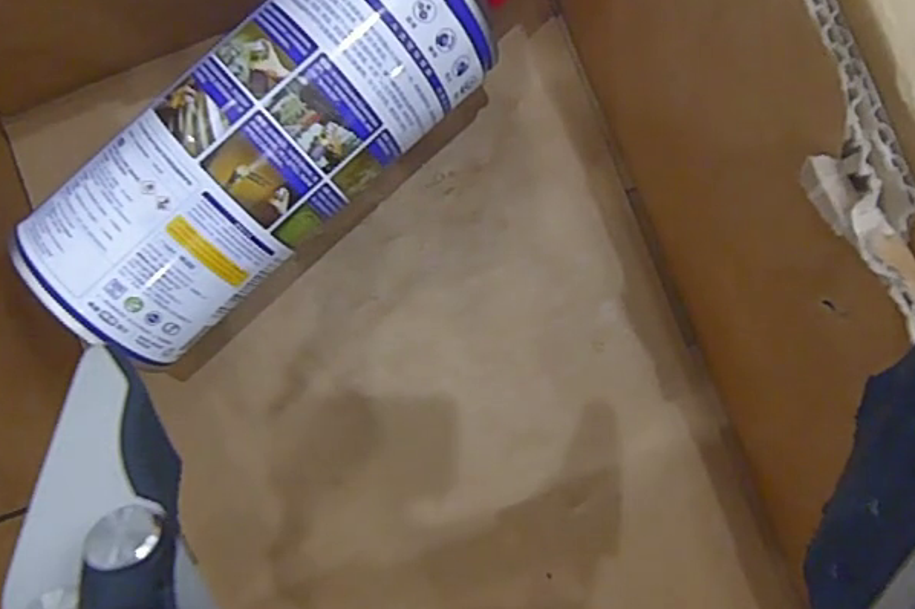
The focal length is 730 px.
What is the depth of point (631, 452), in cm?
28.0
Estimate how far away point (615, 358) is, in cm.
28.1
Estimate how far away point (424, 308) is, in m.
0.28
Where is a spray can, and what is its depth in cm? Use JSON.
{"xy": [352, 61], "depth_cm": 21.8}
